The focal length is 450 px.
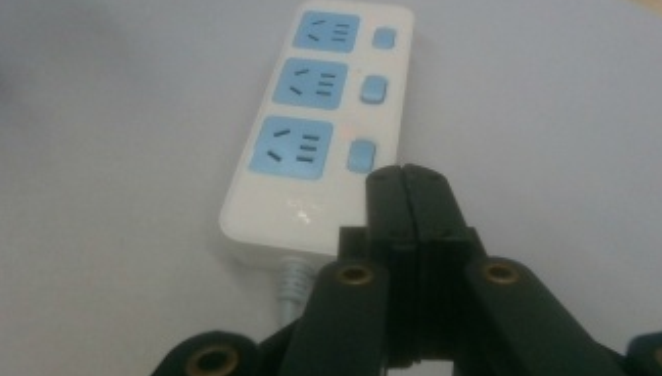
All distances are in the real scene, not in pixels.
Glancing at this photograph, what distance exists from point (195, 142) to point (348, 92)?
9.1 cm

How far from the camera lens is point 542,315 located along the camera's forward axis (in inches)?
2.38

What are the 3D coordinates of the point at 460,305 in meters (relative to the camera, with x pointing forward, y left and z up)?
(0.074, -0.022, -0.020)

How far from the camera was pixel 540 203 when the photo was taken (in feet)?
0.724

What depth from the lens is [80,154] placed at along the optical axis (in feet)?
0.825

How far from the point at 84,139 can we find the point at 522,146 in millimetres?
244

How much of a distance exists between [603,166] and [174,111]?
244mm

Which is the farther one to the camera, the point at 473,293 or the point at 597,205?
the point at 597,205

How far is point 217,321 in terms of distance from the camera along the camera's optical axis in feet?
0.653

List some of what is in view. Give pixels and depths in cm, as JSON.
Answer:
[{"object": "strip", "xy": [319, 131], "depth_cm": 21.4}]

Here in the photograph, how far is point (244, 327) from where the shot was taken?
7.75 inches

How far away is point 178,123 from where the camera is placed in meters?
0.260

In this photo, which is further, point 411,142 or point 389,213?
point 411,142

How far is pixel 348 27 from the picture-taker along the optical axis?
0.254 meters

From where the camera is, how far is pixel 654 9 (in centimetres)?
31.4

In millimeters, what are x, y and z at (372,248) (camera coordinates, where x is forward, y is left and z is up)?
(82, -8, -11)

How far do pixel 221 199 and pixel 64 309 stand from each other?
8.2 cm

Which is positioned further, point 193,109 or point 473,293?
point 193,109
